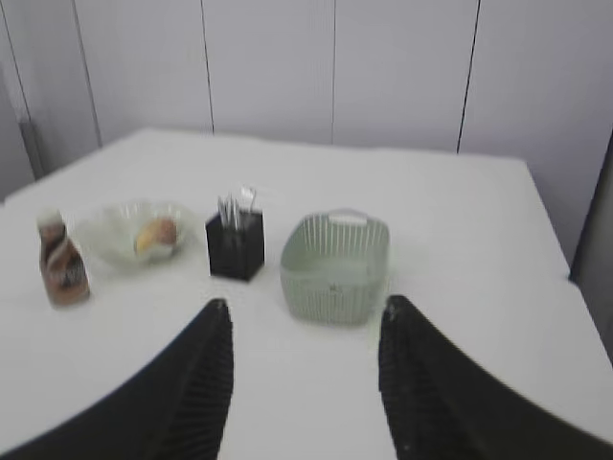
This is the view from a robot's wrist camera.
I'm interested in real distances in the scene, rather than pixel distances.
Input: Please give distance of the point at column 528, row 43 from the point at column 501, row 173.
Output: ~341 millimetres.
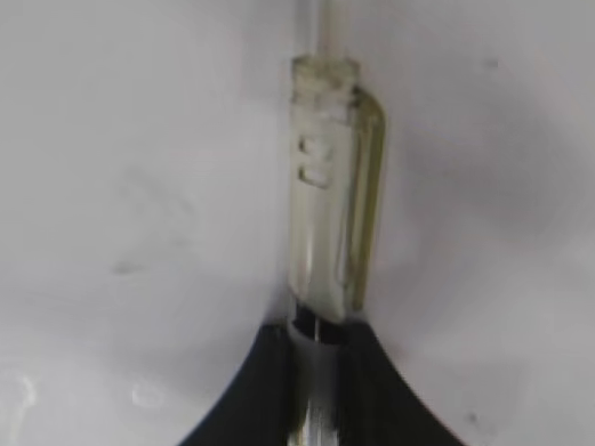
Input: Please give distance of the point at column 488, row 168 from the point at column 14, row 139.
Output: ~79 millimetres.
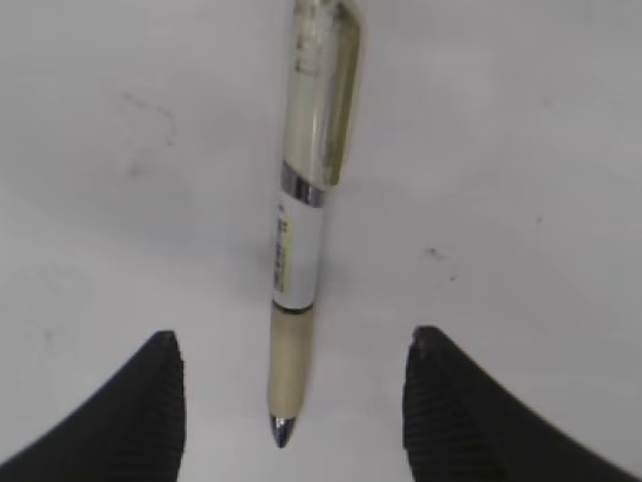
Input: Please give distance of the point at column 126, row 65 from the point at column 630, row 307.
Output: ~149 millimetres.
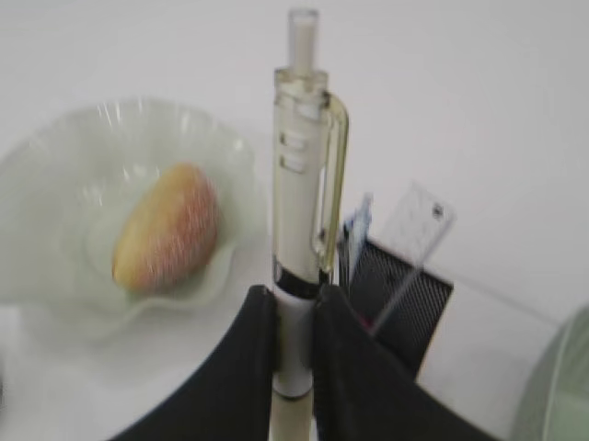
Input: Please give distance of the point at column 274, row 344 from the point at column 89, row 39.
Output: ~586 millimetres.
